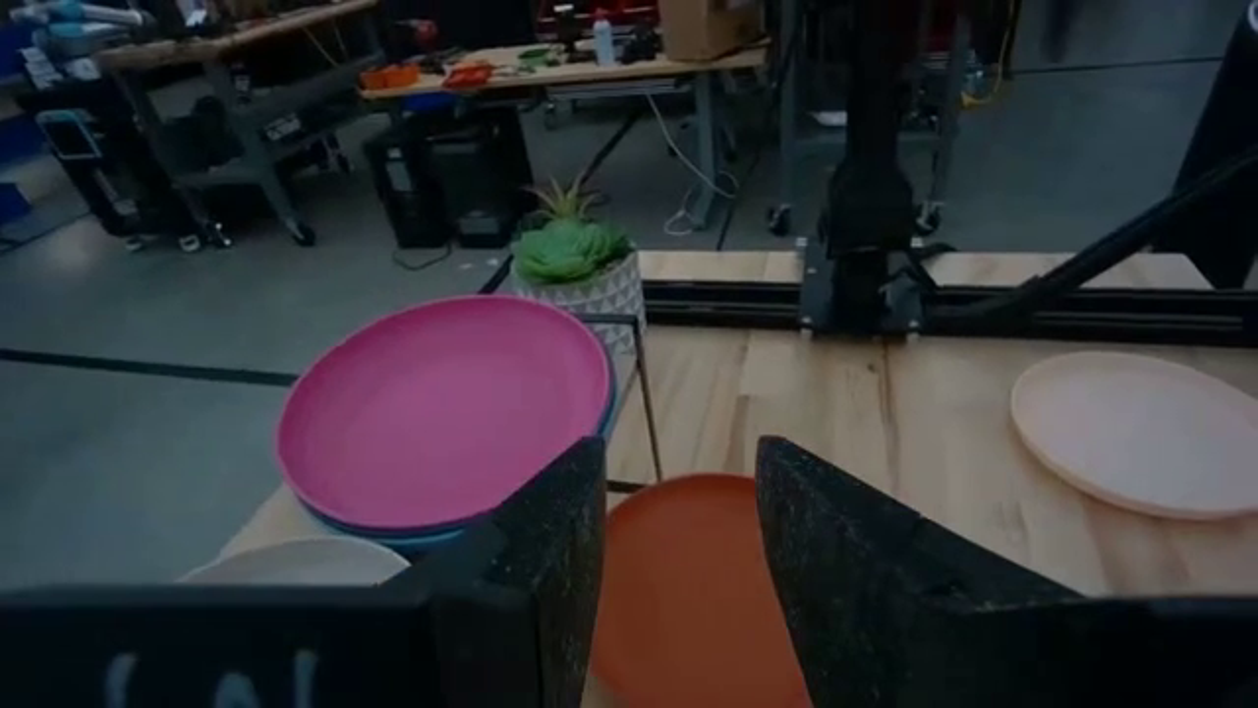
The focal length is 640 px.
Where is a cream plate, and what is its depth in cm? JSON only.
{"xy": [1141, 429], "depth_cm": 53.2}
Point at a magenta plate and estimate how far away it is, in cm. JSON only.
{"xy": [443, 410], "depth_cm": 39.5}
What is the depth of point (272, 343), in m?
2.75
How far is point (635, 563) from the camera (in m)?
0.48
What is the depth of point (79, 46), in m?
3.48
